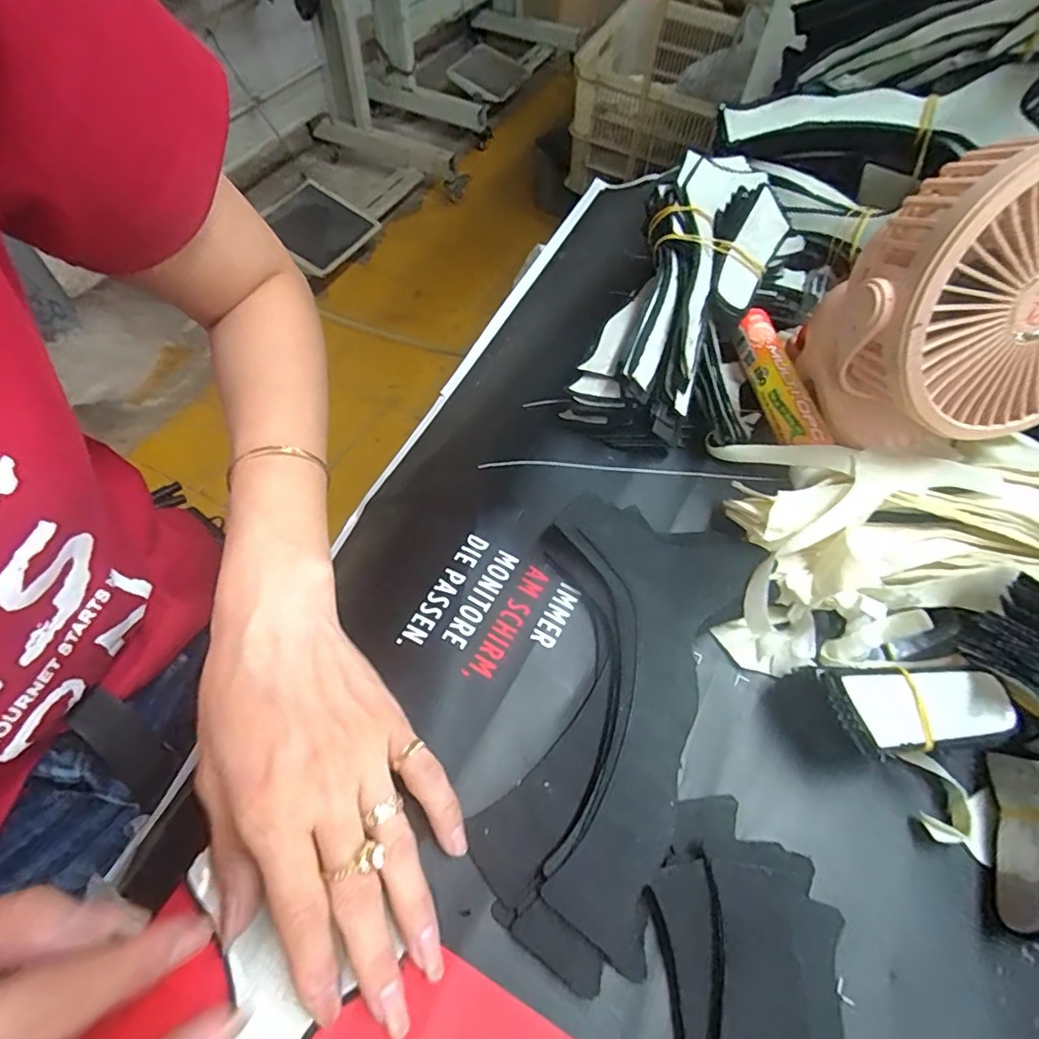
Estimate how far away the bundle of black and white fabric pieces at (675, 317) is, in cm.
34.8
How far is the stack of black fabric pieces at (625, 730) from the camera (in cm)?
26.2
